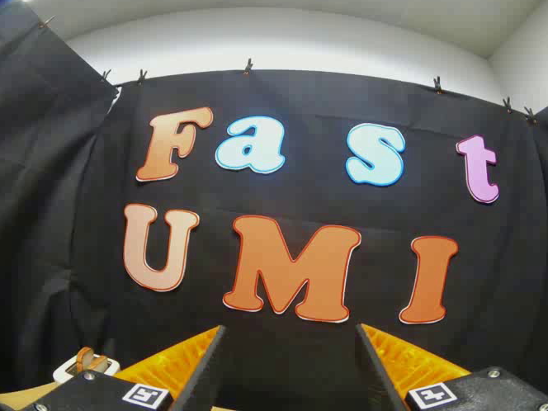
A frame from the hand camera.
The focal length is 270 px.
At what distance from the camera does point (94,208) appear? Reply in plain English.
In camera coordinates, point (94,208) has a depth of 87.1 cm.

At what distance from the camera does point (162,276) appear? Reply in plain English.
In camera coordinates, point (162,276) has a depth of 77.4 cm.

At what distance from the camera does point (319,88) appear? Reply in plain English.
In camera coordinates, point (319,88) has a depth of 90.8 cm.

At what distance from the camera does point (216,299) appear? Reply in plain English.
In camera coordinates, point (216,299) has a depth of 73.1 cm.

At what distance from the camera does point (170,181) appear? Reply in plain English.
In camera coordinates, point (170,181) has a depth of 86.0 cm.

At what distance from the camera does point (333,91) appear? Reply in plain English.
In camera coordinates, point (333,91) has a depth of 89.5 cm.

